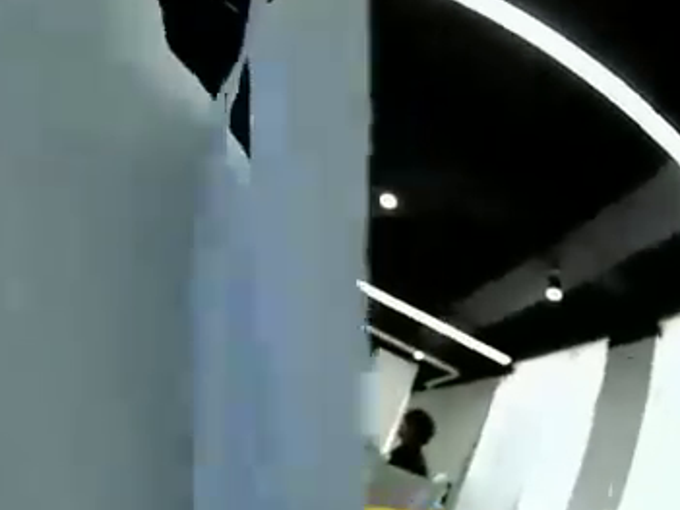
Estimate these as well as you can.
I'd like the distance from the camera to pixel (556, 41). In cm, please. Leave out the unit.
139
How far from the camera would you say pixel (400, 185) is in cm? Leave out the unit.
320
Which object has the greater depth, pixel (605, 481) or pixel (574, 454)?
pixel (574, 454)
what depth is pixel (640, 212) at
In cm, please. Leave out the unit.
215
